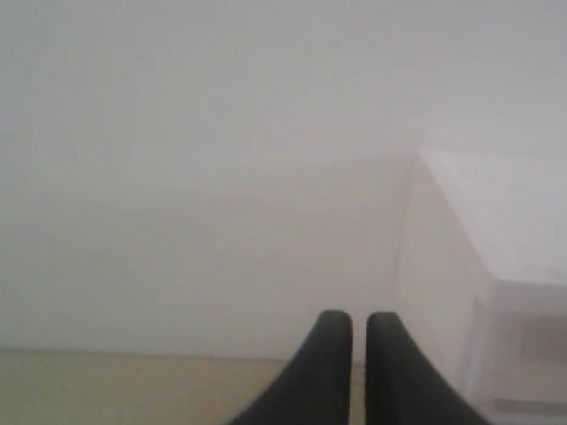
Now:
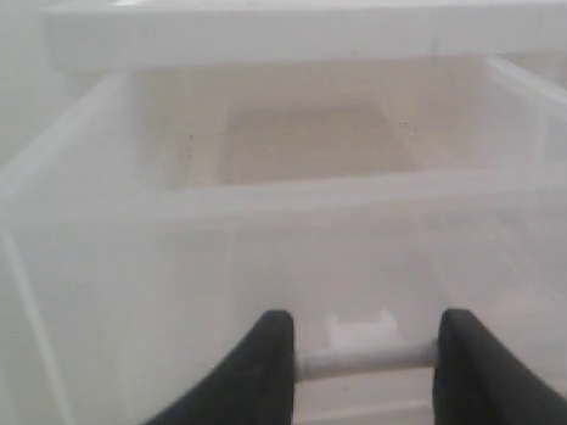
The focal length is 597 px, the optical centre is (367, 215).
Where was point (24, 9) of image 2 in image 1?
[326, 163]
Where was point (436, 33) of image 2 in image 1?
out of view
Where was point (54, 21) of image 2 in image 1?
[516, 284]
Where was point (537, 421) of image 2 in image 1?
on the gripper
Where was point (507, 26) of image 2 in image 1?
out of view
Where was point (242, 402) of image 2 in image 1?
on the gripper
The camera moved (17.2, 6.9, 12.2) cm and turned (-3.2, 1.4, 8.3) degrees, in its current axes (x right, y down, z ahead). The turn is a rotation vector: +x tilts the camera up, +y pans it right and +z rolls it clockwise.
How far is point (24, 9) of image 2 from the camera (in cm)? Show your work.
Match in image 1: (326, 163)
Lens distortion: small
With the camera's turn undone = (326, 163) rotated by (3.2, -1.4, -8.3) degrees = (301, 137)
Parallax in x = 301 - 24 = 277 px
Pixels from centre = 301 - 367 = -66 px
Depth = (focal length * move right - pixels from centre * move ahead) / parallax = (597 * 17.2 - (-66) * 12.2) / 277 = (10268.4 - (-805.2)) / 277 = 11073.6 / 277 = 40.0 cm
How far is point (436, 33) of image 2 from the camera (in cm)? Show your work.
Match in image 1: out of view, so can't triangulate
Depth by eye ≈ 21.7 cm
